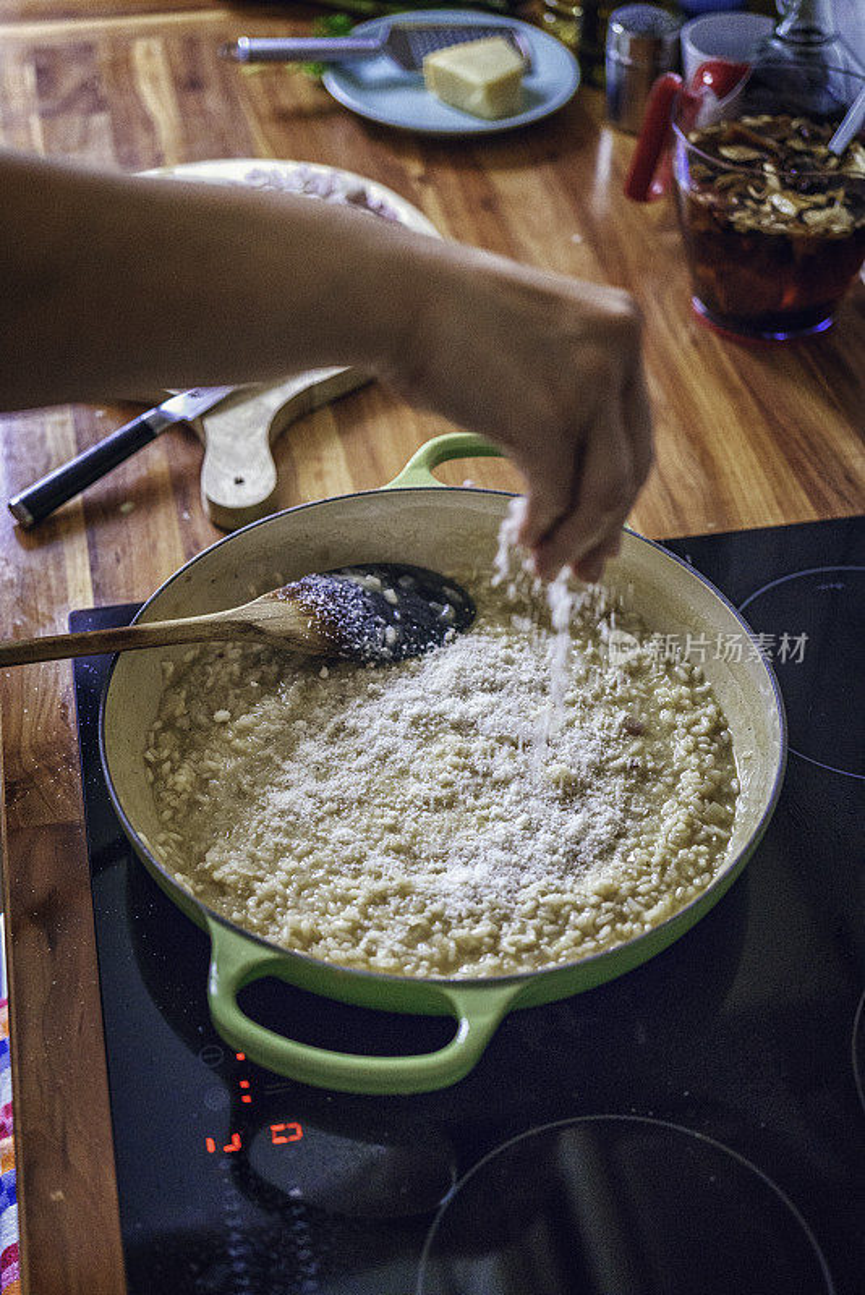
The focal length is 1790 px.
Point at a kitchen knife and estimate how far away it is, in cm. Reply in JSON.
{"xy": [110, 454], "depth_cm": 95.0}
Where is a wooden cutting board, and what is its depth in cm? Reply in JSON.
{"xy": [290, 397], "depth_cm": 99.1}
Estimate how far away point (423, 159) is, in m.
1.191
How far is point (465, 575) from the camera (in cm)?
92.0
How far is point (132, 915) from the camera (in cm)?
80.2
